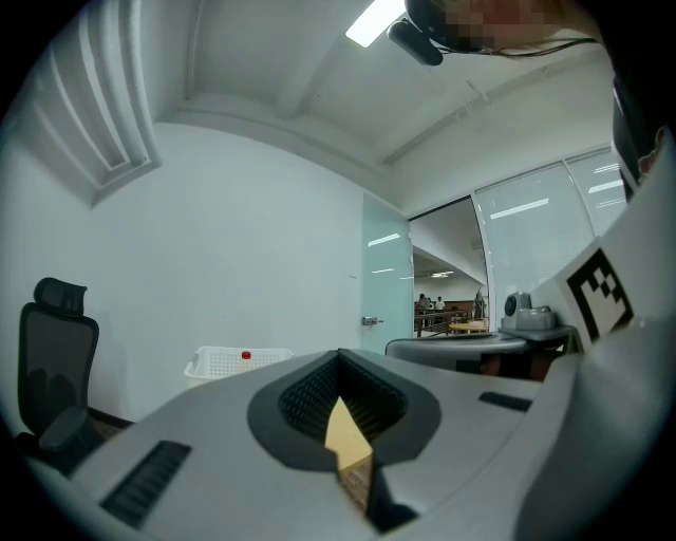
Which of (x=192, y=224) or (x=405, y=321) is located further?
(x=405, y=321)

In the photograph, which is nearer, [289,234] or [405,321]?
[289,234]

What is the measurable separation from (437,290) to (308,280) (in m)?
4.606

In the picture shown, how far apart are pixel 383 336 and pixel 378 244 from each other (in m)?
0.968

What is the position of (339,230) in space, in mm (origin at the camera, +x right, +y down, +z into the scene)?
(16, -381, 1508)

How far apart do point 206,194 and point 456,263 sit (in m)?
4.762

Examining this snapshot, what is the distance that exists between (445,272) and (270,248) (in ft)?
15.591

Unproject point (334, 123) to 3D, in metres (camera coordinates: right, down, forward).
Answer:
(-0.049, -2.004, 1.708)

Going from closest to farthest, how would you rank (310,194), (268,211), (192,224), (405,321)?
(192,224) → (268,211) → (310,194) → (405,321)

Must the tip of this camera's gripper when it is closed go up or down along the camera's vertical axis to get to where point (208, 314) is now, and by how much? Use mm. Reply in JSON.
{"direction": "down", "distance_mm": 231}

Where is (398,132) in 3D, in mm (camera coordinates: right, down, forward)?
(850, -1930, 1737)

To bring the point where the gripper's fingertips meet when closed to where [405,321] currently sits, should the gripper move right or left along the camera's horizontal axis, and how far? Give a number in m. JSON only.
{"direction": "right", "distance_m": 0.785}

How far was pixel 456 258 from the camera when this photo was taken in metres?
3.534

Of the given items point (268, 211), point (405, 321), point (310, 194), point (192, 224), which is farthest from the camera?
point (405, 321)

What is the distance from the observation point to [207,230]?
0.895m

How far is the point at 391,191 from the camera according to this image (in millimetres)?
2366

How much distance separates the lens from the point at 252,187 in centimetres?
109.4

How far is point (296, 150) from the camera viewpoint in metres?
1.525

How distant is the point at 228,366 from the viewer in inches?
19.72

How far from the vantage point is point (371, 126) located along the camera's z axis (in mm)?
1746

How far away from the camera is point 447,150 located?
160.5 centimetres

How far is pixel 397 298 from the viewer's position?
1724mm

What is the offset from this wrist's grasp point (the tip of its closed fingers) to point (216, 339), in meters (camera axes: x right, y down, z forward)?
(-0.802, 0.399, 0.732)

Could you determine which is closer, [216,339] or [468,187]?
[216,339]

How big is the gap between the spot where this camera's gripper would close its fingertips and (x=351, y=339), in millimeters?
1450

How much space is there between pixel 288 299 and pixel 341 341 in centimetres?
62.0

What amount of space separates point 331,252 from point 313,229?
0.830 feet
